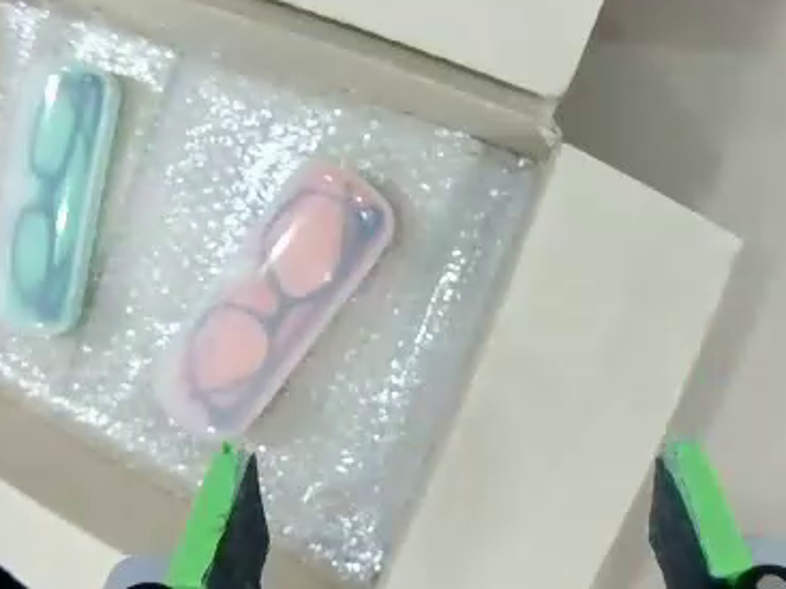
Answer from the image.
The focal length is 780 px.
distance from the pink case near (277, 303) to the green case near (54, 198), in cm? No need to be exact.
Around 16 cm.
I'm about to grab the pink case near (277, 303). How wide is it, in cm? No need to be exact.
About 5 cm.
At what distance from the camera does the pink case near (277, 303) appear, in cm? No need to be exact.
Somewhere near 43 cm.
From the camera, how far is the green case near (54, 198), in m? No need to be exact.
Maybe 0.43 m.
